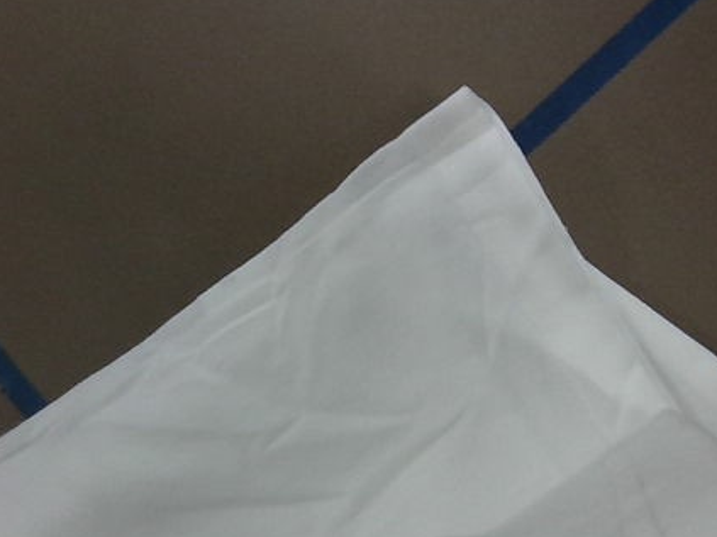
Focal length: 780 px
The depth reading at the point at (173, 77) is 10.8 in.
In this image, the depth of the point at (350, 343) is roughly 10.1 in.
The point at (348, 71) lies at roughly 10.3 in from the camera.
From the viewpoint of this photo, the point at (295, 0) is 10.5 in away.
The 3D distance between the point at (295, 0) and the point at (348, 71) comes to 1.2 in.
